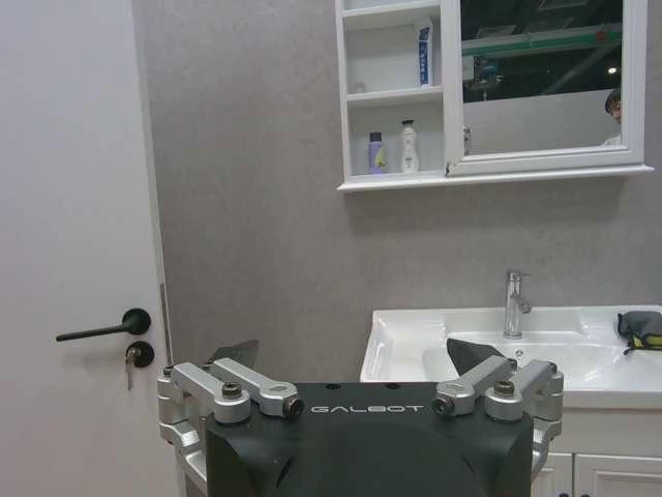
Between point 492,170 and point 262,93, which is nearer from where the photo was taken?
point 492,170

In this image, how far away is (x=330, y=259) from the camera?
2.384 ft

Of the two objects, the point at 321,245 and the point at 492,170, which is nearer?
the point at 492,170

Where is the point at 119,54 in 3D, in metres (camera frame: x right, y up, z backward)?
(-0.231, 0.212, -0.421)

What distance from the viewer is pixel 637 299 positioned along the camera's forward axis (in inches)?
25.76

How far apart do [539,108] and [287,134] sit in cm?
41.0

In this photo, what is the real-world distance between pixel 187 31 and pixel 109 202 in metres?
0.372

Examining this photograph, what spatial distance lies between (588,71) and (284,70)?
0.476m

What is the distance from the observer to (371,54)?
2.219 feet

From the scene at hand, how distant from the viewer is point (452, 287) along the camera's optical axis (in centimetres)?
70.3

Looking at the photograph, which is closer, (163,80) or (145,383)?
(145,383)

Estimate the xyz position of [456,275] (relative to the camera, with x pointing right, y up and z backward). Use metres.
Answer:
(0.211, -0.040, -0.699)

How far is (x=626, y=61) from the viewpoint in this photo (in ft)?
1.883

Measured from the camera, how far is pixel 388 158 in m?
0.665

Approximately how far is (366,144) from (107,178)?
0.397 meters

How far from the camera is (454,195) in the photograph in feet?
2.237

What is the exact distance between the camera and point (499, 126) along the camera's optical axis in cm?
60.8

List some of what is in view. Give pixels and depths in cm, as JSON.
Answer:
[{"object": "white bottle", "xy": [409, 146], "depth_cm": 65.7}, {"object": "purple bottle", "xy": [377, 152], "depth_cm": 66.3}, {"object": "towel", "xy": [641, 329], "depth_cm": 58.3}, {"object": "blue tube", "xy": [423, 53], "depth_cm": 65.7}]
